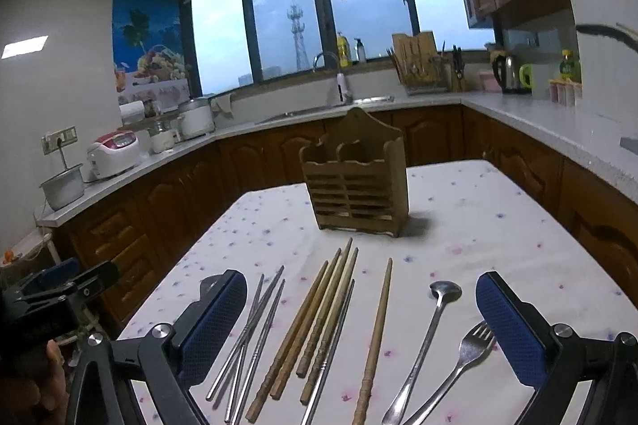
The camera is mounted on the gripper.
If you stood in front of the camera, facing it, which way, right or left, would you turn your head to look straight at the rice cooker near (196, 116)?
right
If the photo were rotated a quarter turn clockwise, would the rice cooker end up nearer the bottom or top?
top
